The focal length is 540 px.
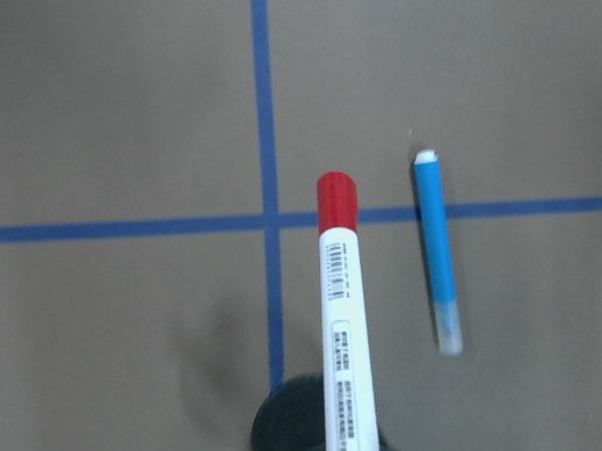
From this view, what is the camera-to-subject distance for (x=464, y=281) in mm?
365

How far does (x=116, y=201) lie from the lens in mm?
337

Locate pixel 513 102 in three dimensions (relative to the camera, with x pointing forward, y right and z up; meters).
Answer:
(0.359, 0.143, 0.083)

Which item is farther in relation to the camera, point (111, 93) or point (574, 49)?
point (574, 49)

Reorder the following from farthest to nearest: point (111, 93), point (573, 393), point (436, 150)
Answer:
point (573, 393) → point (436, 150) → point (111, 93)

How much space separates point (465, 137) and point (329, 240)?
201mm

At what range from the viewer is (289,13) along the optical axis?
1.112 feet

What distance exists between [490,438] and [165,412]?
0.225m

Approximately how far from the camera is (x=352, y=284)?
0.182m

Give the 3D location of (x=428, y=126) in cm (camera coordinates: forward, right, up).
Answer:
(35.4, 8.4, 6.5)

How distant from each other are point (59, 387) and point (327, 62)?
267 mm

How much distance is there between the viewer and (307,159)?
0.347 meters

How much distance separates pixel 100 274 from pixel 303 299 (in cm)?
12.9

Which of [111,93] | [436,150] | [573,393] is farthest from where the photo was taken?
[573,393]

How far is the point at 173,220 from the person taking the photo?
13.45 inches

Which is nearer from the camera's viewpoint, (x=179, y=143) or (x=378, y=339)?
(x=179, y=143)

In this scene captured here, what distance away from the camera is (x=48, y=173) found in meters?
0.332

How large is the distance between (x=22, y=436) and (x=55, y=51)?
9.41 inches

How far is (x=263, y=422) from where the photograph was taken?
34.1 centimetres

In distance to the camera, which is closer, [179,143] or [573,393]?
[179,143]

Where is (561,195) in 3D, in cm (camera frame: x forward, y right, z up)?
(36.8, 18.1, 2.1)

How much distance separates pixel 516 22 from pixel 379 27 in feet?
0.307

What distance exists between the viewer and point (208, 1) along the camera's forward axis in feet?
1.093
